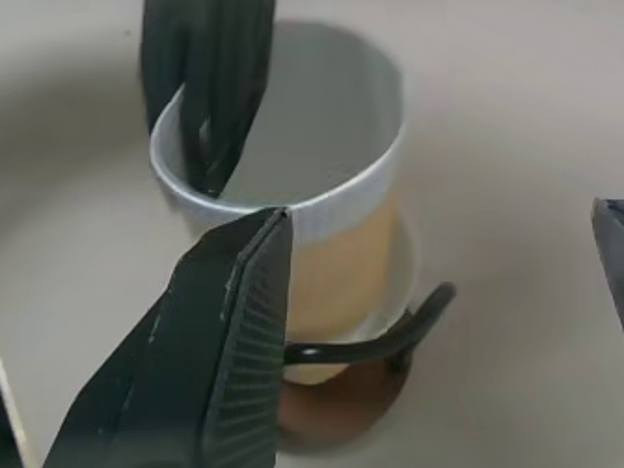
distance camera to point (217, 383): 6.6cm.
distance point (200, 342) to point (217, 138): 13.0cm.
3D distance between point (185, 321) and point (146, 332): 0.4cm.
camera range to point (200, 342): 6.9cm.
